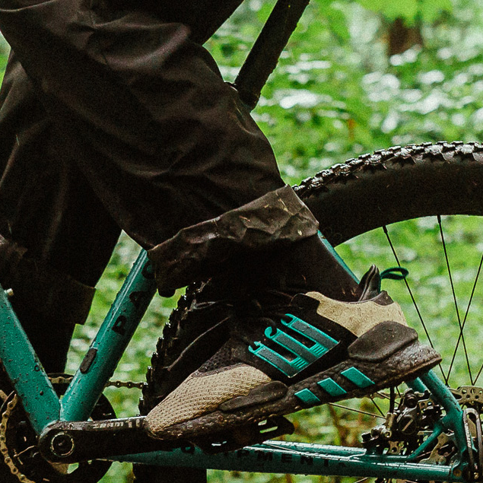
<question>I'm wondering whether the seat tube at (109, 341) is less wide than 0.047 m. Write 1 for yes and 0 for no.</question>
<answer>1</answer>
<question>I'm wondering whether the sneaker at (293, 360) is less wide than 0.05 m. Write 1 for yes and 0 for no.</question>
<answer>0</answer>
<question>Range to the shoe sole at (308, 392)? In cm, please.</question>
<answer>~106.6 cm</answer>
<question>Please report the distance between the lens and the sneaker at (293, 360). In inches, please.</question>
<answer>~42.3 in</answer>
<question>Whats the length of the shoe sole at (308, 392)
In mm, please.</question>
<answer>~269 mm</answer>
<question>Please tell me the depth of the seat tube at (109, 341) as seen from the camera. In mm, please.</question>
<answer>~1197 mm</answer>
